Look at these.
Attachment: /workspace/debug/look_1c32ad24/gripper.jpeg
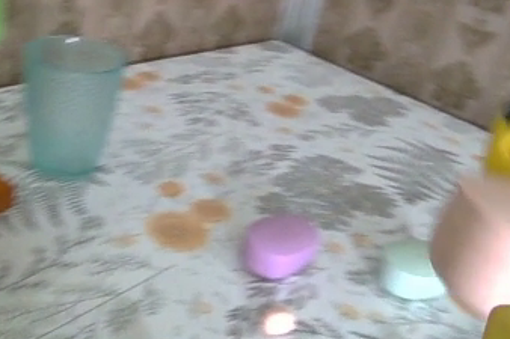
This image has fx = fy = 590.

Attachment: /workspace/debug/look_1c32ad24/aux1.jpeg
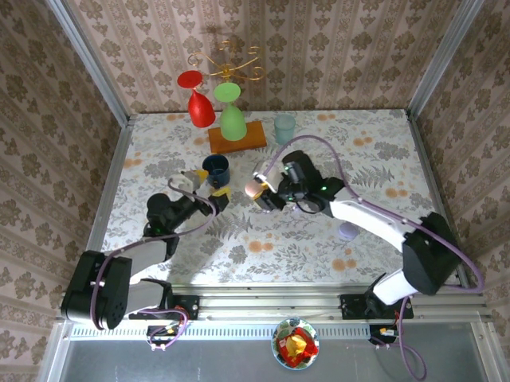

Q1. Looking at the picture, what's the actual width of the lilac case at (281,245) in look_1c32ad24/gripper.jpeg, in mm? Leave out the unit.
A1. 54

